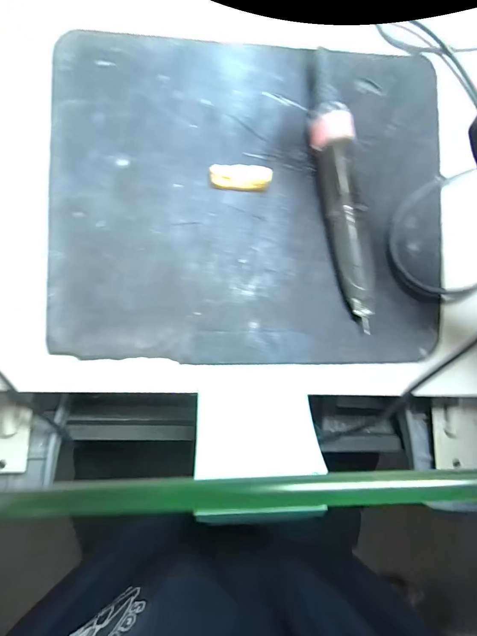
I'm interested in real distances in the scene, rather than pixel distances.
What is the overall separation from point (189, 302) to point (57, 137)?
0.154 m

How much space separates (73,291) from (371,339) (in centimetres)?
22.6

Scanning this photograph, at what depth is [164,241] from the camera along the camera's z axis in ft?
0.757

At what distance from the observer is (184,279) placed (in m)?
0.232

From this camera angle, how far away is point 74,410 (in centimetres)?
34.5

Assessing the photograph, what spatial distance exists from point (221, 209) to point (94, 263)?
101mm

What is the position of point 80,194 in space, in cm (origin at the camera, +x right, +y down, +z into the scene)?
(-11.4, -8.9, 22.8)

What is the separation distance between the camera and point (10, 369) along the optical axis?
10.14 inches

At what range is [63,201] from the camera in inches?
8.94

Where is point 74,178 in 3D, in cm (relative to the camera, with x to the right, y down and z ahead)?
(-11.9, -10.1, 22.8)

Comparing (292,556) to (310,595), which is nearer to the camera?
(310,595)

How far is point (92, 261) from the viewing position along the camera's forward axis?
9.02 inches

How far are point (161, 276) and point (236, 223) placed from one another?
0.226 ft

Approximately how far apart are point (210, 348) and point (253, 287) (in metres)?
0.056

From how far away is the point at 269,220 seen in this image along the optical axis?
0.782 ft

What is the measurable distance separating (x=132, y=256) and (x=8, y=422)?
0.195 metres

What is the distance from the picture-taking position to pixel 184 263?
23.2cm

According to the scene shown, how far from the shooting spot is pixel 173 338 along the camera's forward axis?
0.233 m

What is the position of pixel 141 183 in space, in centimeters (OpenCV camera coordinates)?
(-7.2, -9.9, 23.2)
